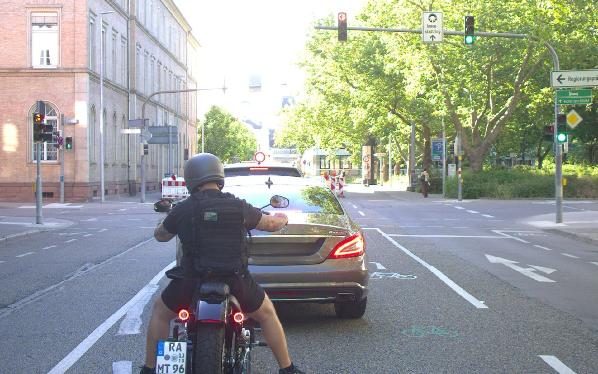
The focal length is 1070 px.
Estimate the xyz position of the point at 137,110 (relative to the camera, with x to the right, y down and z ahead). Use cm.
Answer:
(-903, -407, 6036)

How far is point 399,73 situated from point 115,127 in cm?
2250

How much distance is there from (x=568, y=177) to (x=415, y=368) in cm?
4377

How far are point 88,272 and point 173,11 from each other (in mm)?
60279

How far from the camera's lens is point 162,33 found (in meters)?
67.9

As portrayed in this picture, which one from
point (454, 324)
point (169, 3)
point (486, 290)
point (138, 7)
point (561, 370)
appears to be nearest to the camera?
point (561, 370)

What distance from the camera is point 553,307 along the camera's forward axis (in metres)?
12.0

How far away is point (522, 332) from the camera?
10159 mm

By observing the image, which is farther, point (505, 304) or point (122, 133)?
point (122, 133)

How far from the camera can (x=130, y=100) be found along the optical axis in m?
57.9

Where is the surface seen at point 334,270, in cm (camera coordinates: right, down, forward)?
(34, 79, 968)

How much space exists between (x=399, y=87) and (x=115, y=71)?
73.9ft

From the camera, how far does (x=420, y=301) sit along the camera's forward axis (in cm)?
1234

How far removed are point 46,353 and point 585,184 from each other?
45.8 metres

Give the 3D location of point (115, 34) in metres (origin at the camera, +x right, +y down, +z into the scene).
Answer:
(-9.17, -7.45, 53.81)

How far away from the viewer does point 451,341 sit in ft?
31.3

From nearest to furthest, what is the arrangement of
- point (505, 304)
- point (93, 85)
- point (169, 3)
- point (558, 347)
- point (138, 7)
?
point (558, 347)
point (505, 304)
point (93, 85)
point (138, 7)
point (169, 3)

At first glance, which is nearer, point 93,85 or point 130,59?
point 93,85

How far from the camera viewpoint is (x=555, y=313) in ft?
37.5

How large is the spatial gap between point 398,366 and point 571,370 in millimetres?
1326

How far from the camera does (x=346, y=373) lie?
26.3ft

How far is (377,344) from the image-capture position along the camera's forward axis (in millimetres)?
9364

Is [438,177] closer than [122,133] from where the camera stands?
No
